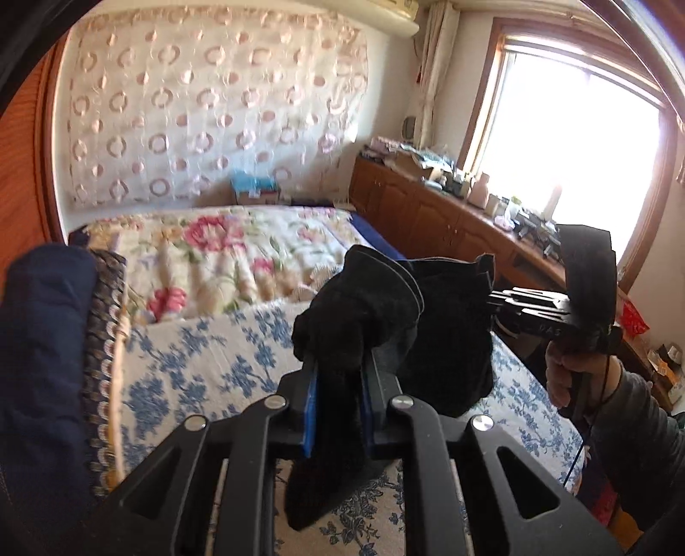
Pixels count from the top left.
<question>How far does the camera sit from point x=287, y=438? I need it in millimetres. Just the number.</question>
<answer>66</answer>
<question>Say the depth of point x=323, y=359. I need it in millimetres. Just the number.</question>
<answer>108</answer>
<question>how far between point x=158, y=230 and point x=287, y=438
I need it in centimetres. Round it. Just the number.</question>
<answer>117</answer>
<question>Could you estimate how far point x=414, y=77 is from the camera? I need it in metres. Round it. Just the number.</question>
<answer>1.78</answer>
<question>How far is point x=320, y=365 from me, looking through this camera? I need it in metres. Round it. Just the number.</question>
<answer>0.11</answer>
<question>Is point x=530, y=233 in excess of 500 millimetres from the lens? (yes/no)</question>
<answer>Yes</answer>
